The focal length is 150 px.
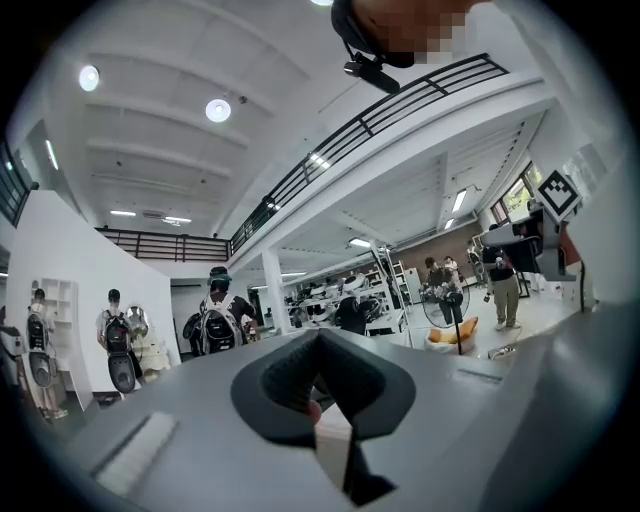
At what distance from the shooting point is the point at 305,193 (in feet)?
7.03

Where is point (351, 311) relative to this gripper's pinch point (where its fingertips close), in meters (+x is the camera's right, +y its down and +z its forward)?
(0.319, 0.531, 1.350)

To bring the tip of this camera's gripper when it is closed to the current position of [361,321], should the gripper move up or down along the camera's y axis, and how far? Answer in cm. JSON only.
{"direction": "down", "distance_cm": 59.3}

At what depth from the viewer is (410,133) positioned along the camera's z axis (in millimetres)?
1267

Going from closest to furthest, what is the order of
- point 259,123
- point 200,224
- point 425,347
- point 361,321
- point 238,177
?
point 361,321, point 425,347, point 259,123, point 238,177, point 200,224

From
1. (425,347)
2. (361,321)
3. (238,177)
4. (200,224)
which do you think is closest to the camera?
(361,321)

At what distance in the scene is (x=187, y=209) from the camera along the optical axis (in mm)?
5125

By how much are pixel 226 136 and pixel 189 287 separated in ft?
15.49

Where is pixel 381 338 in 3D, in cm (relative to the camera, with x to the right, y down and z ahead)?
(92.2, 125.5, 197.6)

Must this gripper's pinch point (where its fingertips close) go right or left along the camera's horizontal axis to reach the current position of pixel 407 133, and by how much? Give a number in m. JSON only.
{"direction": "right", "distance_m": 0.972}

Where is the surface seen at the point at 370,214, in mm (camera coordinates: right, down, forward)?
(1121, -871, 3152)

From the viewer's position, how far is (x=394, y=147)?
1.41 m

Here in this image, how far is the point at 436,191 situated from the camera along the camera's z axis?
8.560 feet

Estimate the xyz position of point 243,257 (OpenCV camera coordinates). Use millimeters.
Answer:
(-1930, 85, 3607)

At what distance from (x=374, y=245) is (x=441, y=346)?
6.352 ft

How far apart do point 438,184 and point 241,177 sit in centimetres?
546.8

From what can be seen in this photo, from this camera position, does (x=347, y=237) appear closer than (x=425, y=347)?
No

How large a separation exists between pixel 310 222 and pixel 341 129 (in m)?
1.67

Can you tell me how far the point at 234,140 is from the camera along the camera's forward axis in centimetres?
360.0

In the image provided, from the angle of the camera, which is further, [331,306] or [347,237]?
[347,237]

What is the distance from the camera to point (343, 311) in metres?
1.64

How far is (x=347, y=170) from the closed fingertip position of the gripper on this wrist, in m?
2.02

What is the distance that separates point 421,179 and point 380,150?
1.27m

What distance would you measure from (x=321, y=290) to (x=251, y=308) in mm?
1122

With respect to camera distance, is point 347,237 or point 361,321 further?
point 347,237

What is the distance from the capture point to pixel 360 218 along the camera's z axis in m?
3.23

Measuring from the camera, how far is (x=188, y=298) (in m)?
3.63
